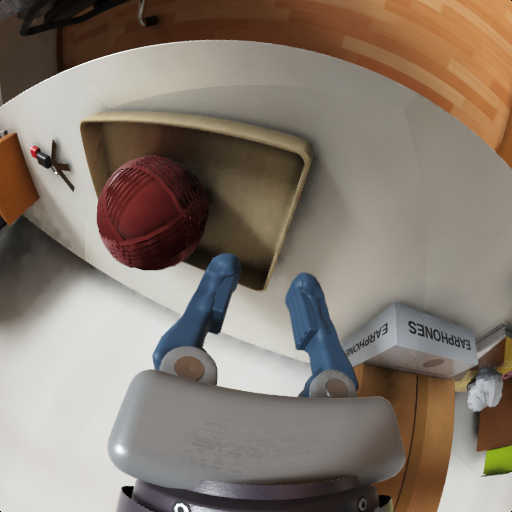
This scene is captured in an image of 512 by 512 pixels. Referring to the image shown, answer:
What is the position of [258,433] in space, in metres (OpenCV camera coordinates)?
(0.001, 0.036, 0.034)

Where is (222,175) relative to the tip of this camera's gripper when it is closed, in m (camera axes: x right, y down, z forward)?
(-0.028, -0.071, 0.023)

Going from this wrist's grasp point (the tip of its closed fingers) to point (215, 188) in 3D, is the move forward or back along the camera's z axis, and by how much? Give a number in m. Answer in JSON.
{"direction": "forward", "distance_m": 0.033}

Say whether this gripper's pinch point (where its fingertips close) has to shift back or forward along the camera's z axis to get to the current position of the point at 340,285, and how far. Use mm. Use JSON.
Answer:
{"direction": "forward", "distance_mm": 66}

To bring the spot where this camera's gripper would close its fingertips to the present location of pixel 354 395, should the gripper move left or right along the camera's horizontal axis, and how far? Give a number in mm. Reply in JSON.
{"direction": "right", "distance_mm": 30}

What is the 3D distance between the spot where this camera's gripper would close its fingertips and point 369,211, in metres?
0.084

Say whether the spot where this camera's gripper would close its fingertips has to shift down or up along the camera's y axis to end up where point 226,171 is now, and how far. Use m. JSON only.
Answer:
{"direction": "up", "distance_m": 0.072}

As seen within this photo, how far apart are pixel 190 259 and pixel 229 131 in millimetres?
130

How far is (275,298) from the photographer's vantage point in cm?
23.6

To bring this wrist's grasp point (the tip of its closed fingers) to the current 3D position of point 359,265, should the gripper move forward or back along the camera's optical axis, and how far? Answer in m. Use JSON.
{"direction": "forward", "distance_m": 0.043}

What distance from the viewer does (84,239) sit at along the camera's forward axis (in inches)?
12.65

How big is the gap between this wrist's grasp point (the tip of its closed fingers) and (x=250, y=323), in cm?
19.8

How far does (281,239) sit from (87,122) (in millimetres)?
193

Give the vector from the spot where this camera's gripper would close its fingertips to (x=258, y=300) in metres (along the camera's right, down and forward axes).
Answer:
(-0.002, 0.038, 0.128)

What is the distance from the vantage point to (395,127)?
88 millimetres

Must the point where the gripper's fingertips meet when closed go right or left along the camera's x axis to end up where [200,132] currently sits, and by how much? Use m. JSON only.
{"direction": "left", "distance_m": 0.042}

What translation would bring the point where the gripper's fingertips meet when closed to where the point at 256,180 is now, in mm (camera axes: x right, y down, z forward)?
(-4, -65, 18)

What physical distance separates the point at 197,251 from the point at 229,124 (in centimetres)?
13.0

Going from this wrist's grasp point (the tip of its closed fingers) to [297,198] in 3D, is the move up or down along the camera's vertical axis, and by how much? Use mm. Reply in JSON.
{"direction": "up", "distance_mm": 46}

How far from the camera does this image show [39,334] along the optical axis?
287 mm
